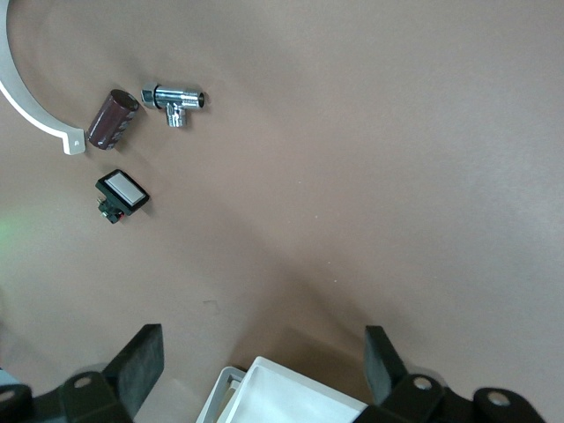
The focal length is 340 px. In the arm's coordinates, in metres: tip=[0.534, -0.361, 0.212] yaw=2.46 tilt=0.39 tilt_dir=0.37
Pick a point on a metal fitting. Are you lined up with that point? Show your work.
Metal fitting: pixel (177, 100)
Going straight down, the gripper lands at: (315, 190)
Offset right in the picture ≈ -0.130 m
Offset up in the picture ≈ 0.093 m
Picture right, in the arm's axes = (cos(yaw), sin(yaw)) = (cos(2.46), sin(2.46)) = (-0.777, 0.630)
Picture up, in the arm's axes = (-sin(yaw), cos(yaw)) = (-0.630, -0.777)
Move = offset right × picture right + offset up × picture up = -0.130 × (-0.777, 0.630) + 0.093 × (-0.630, -0.777) = (0.042, -0.154) m
Target = tip + move = (0.534, -0.361) + (0.042, -0.154) = (0.576, -0.515) m
Distance to move = √(0.042² + (-0.154)²) = 0.160 m
Lined up (within 0.02 m)? 0.160 ≥ 0.02, so no
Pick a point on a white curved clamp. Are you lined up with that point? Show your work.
White curved clamp: pixel (75, 141)
Going straight down, the gripper lands at: (315, 190)
Offset right in the picture ≈ -0.266 m
Offset up in the picture ≈ 0.049 m
Picture right, in the arm's axes = (cos(yaw), sin(yaw)) = (cos(2.46), sin(2.46)) = (-0.777, 0.630)
Picture up, in the arm's axes = (-sin(yaw), cos(yaw)) = (-0.630, -0.777)
Move = offset right × picture right + offset up × picture up = -0.266 × (-0.777, 0.630) + 0.049 × (-0.630, -0.777) = (0.176, -0.206) m
Target = tip + move = (0.534, -0.361) + (0.176, -0.206) = (0.710, -0.567) m
Distance to move = √(0.176² + (-0.206)²) = 0.271 m
Lined up (within 0.02 m)? 0.271 ≥ 0.02, so no
